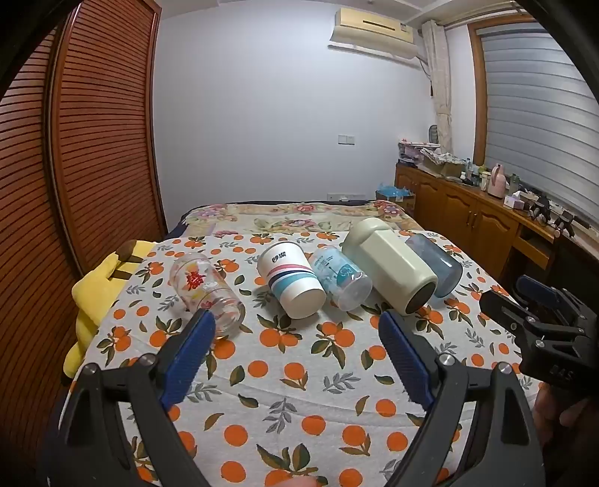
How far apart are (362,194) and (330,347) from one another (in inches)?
91.02

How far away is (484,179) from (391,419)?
74.33 inches

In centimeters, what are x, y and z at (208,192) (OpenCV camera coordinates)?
(-88.2, -55.4, 209.8)

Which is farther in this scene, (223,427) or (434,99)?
(434,99)

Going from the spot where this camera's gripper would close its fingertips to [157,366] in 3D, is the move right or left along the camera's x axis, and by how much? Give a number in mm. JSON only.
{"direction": "left", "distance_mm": 48}

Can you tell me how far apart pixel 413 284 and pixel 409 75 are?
2.625m

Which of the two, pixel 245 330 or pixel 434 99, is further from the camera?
pixel 434 99

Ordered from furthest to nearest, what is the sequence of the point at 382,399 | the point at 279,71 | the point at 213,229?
the point at 279,71, the point at 213,229, the point at 382,399

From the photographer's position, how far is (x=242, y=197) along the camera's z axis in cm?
217.9

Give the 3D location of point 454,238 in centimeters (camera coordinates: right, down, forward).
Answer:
(118.7, -7.8, 145.4)

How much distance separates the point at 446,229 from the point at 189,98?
2500mm

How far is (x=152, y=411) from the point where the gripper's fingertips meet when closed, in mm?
98

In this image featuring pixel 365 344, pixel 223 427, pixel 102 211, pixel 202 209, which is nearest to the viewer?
pixel 223 427

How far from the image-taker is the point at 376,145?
2093mm

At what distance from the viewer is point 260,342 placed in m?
0.240

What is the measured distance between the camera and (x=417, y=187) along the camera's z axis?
1.883 metres

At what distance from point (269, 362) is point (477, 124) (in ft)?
7.552

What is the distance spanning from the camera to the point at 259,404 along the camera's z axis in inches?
6.82

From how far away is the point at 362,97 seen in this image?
183.9cm

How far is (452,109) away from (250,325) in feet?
8.427

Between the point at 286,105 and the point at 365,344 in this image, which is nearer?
the point at 365,344

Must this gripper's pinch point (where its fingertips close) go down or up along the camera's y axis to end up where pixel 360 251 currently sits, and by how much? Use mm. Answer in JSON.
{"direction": "up", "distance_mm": 31}

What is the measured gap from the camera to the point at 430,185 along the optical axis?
5.538 ft

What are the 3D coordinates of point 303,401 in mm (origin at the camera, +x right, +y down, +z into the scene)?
(5, 140, 178)

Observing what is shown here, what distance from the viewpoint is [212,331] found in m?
0.101

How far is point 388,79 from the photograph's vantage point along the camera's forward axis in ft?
5.729

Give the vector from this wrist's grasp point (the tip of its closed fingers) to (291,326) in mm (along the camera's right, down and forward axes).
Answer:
(-7, 58, 134)
